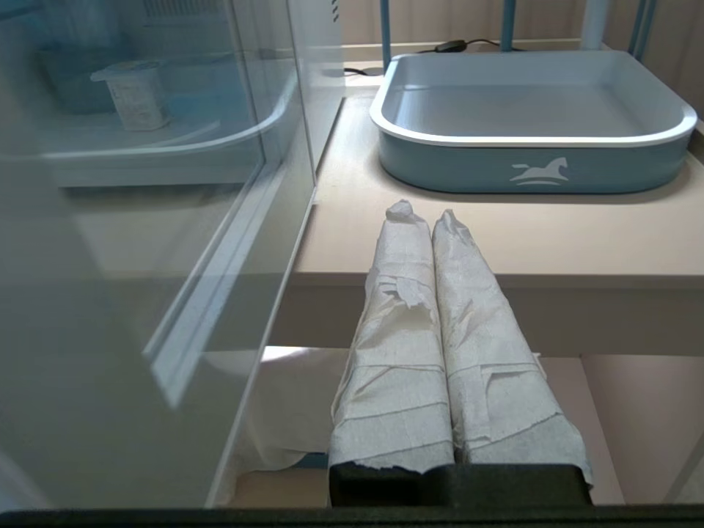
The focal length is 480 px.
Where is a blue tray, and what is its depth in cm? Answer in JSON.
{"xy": [534, 158], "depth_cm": 46.8}
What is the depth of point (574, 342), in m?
0.445
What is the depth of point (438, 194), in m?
0.503
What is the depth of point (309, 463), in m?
0.777
